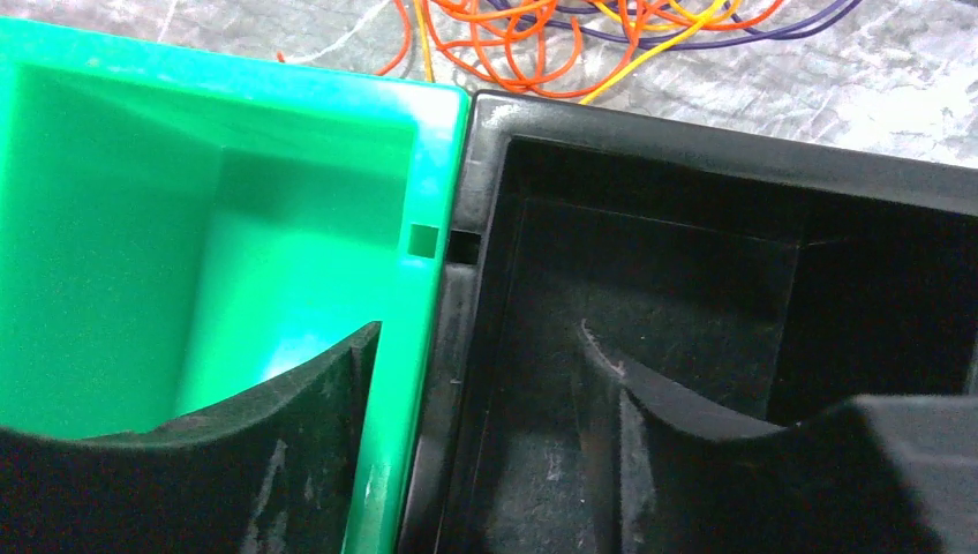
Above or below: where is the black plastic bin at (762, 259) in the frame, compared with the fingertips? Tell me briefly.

The black plastic bin at (762, 259) appears above the fingertips in the frame.

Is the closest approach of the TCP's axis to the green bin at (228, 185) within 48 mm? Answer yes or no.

no

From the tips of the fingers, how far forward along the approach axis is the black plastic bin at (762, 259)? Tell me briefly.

Roughly 36 mm.

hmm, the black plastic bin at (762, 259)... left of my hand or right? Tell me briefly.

The black plastic bin at (762, 259)? right.

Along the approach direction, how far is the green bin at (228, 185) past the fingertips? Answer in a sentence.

I'd say 70 mm.

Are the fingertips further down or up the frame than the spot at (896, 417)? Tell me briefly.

The fingertips are further up in the frame.

